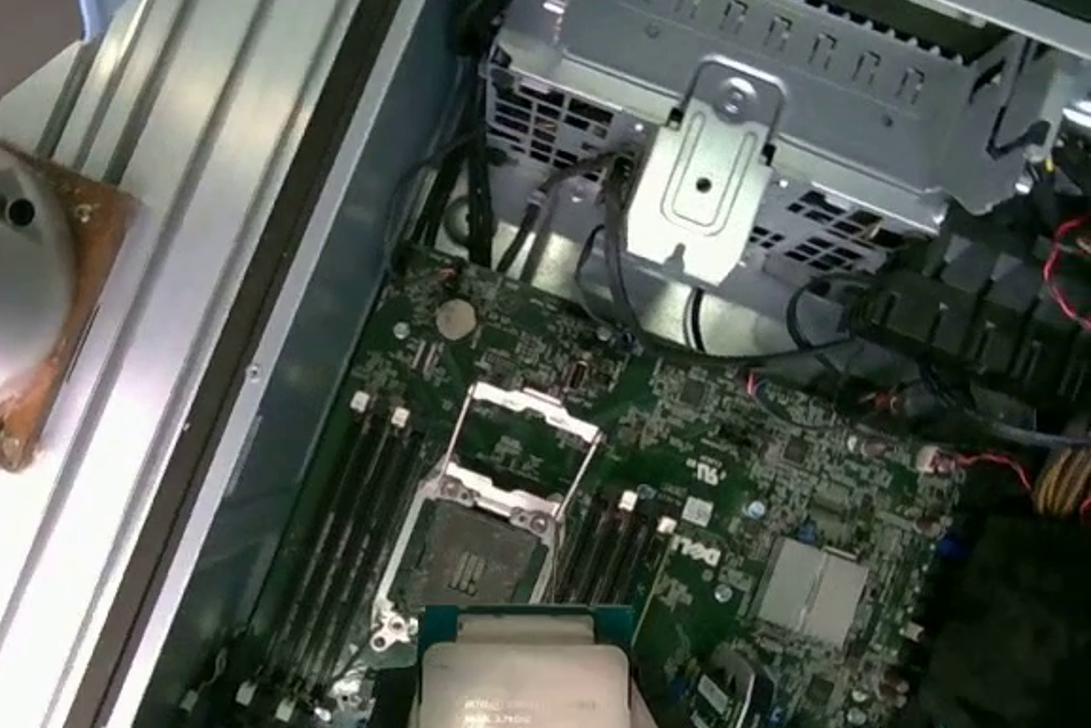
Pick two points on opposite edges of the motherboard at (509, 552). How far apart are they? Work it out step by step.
Real span ~ 30.6 cm
Endpoints: (301, 486), (896, 674)
Span in pixels = sqrt((896 - 301)**2 + (674 - 486)**2) = 624 px
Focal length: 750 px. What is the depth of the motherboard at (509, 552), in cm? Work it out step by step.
Distance from the camera = focal length * real span / span in pixels = 750 * 30.6 / 624 = 36.8 cm
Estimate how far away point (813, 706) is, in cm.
36.4
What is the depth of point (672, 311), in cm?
38.9
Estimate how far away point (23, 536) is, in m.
0.39
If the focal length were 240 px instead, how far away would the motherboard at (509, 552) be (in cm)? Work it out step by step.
Distance from the camera = focal length * real span / span in pixels = 240 * 30.6 / 624 = 11.8 cm
